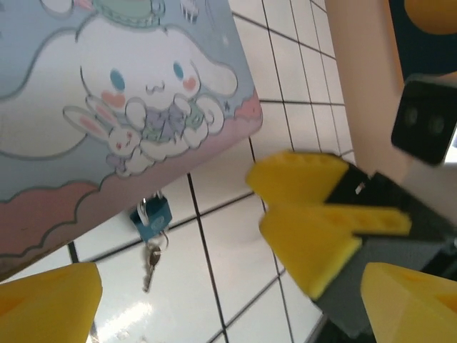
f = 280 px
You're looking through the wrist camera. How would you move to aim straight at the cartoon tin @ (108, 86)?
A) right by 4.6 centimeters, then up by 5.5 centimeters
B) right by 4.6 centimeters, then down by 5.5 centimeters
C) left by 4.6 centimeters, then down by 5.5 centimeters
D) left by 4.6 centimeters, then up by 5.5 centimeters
D

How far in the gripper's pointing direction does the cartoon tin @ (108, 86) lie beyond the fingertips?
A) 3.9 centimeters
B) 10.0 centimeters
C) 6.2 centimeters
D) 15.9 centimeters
A

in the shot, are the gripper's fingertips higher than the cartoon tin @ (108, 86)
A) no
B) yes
A

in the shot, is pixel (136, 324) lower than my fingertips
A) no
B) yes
B

